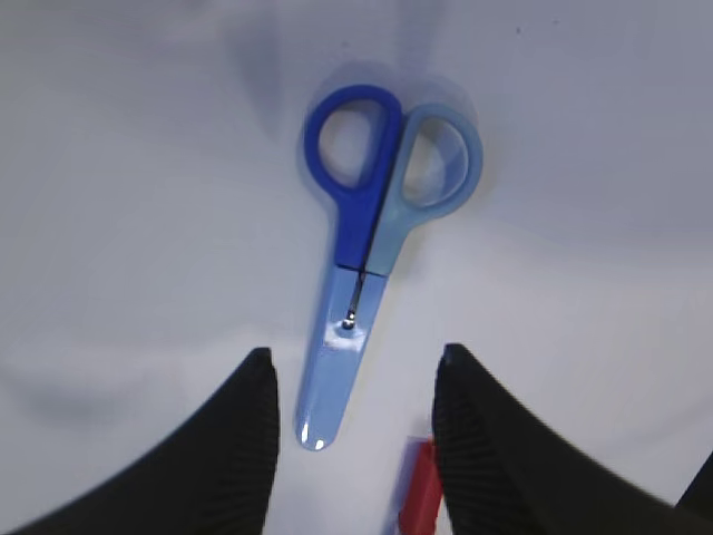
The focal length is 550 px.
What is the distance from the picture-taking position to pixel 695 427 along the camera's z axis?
0.205 metres

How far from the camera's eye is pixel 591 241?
0.594 feet

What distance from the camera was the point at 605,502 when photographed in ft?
0.213

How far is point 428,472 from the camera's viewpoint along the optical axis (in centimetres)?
19.2

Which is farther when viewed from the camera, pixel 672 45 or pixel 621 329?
pixel 621 329

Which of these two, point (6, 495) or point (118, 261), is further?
point (6, 495)

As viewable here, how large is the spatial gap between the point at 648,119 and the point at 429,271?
3.23 inches

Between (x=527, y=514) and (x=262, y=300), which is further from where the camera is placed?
(x=262, y=300)

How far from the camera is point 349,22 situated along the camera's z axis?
157mm

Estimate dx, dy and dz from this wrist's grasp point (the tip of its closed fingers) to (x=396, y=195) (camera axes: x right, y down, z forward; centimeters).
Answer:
(1.3, -4.1, 4.5)

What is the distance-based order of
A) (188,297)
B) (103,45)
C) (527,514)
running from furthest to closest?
(188,297) → (103,45) → (527,514)

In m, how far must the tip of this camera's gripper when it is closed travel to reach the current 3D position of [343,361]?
0.063

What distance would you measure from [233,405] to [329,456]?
0.121 metres

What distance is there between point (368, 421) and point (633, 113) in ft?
0.441

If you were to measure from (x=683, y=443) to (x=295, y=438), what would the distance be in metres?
0.145

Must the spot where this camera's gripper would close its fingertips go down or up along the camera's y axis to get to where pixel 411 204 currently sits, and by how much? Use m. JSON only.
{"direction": "up", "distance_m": 0.038}

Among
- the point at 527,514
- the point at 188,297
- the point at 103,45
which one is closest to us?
the point at 527,514

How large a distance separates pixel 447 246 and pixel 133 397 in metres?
0.119

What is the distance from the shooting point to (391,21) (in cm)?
15.8

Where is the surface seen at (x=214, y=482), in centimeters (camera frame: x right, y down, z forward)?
(-1.8, 3.0, 7.0)

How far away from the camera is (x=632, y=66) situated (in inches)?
6.49

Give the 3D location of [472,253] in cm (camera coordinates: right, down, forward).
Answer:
(3.8, 0.2, 18.0)

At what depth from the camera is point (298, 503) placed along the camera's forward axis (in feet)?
0.673

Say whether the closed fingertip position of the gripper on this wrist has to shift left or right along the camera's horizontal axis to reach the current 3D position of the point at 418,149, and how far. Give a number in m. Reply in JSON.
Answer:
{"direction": "right", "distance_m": 0.020}

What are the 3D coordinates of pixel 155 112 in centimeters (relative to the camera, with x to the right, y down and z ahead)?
(-6.0, -3.9, 16.2)

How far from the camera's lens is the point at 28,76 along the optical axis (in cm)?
15.7

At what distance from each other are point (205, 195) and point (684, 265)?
15.9 cm
